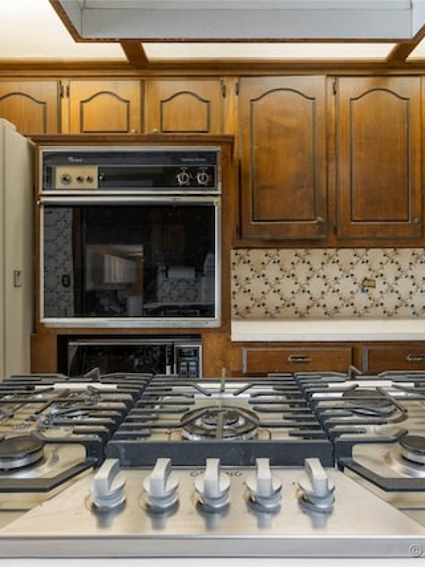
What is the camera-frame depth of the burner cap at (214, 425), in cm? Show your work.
Opposite edges: (179, 423), (259, 421)
True size across the line of sight: about 11.3 cm
Size in pixels = sqrt((259 - 179)^2 + (423 - 421)^2) = 80 px
Focal length: about 500 px
Depth = focal length * true size / size in pixels = 500 * 11.3 / 80 = 70.6 cm
